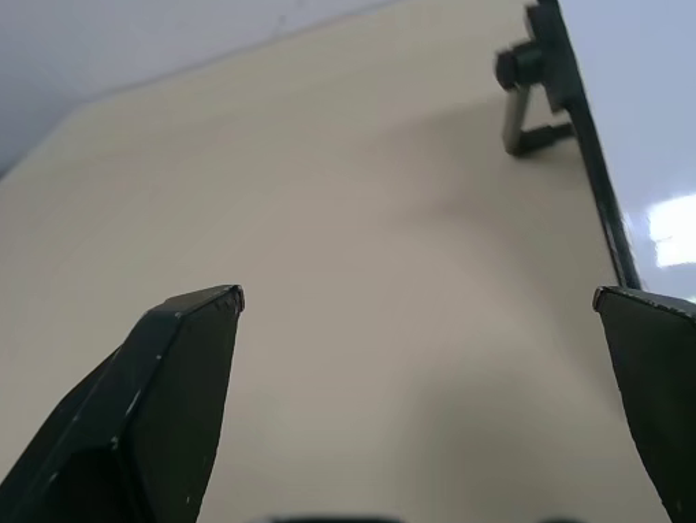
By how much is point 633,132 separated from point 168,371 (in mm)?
129

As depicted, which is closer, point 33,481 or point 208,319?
point 33,481

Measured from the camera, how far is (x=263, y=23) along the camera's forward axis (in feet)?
1.90

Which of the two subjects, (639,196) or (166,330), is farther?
(639,196)

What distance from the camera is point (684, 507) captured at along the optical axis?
7.4 cm

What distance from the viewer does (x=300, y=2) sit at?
22.14 inches

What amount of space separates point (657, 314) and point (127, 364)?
0.08 meters

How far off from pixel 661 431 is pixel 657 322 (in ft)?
0.06

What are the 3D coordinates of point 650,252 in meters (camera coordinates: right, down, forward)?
(0.074, -0.002, 0.129)

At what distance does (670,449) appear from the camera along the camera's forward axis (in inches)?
3.02

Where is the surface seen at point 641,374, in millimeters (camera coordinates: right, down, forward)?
(48, 18, 85)

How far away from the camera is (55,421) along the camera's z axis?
2.51 inches

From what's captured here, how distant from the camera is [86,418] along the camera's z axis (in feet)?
0.20

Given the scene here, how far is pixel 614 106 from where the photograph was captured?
14.2 cm

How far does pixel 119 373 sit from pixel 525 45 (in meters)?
0.14

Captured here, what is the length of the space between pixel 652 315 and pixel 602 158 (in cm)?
6.8

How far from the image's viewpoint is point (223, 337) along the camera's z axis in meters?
0.09

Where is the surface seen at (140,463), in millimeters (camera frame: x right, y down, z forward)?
(-24, 23, 63)

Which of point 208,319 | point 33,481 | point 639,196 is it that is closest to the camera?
point 33,481

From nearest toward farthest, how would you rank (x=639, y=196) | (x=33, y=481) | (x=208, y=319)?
1. (x=33, y=481)
2. (x=208, y=319)
3. (x=639, y=196)

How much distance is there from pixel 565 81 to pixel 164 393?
0.13m

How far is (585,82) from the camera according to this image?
14.5 centimetres
